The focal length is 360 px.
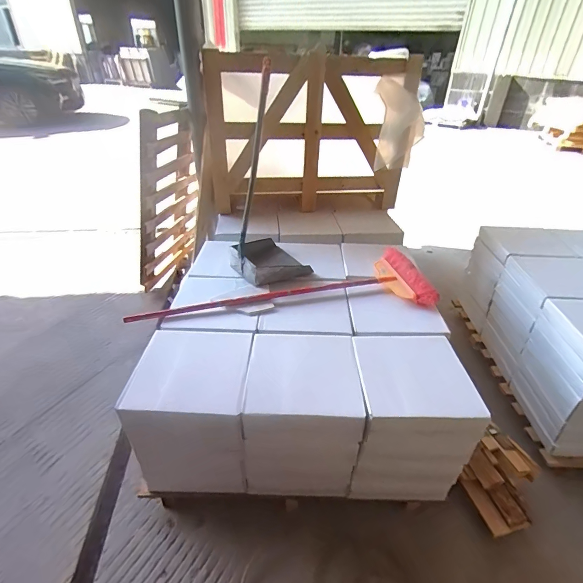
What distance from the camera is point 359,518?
4.004ft

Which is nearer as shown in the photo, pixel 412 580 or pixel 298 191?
pixel 412 580

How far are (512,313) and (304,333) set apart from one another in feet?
3.47

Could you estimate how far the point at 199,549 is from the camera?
45.25 inches

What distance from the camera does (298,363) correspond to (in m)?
1.11

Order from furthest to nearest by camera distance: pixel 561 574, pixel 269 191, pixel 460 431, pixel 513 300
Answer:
pixel 269 191 > pixel 513 300 > pixel 561 574 > pixel 460 431

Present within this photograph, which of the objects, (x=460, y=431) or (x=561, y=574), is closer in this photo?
(x=460, y=431)

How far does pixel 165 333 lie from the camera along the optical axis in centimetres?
120.1

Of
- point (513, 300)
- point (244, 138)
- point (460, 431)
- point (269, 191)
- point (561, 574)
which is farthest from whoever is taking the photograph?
point (269, 191)

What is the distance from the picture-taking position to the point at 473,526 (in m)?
1.15

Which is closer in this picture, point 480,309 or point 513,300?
point 513,300

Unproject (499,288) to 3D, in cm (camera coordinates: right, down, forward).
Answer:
(100.0, -1.2, 172.5)

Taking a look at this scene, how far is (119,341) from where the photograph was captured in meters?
2.01

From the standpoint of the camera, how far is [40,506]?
1254mm

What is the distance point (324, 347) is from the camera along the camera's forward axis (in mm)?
1164

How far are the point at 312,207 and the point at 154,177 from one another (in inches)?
36.45

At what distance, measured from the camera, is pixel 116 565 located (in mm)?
1108

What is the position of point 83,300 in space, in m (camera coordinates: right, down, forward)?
(-1.316, 0.057, 2.270)

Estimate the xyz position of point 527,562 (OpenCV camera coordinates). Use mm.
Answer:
(728, 835, 1105)

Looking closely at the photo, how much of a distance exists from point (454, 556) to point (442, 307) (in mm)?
1387

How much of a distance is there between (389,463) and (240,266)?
91.3 centimetres

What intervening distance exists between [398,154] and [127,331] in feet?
5.97

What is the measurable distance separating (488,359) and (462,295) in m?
0.43
